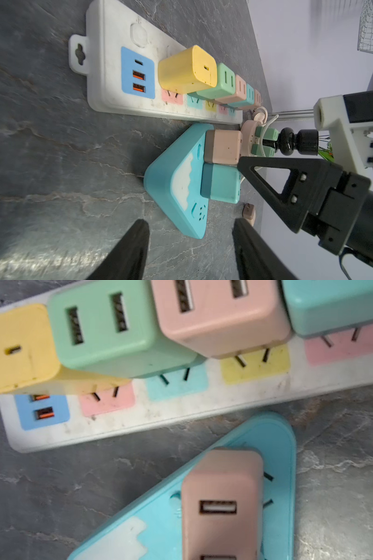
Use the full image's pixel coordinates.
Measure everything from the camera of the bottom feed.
**Question:** Who is nearer to the camera, the teal triangular socket seen at [274, 490] or the pink plug seen at [223, 520]?
**Answer:** the pink plug

**Question:** how far the teal triangular socket seen at [274, 490] from the spot at pixel [133, 292]
**Answer:** ~0.093 m

**Question:** Q: distance between the pink plug seen at [223, 520] and the spot at pixel [307, 530]?
**Answer:** ~0.087 m

**Question:** depth of the spot at pixel [182, 301]
**Answer:** ~0.100 m

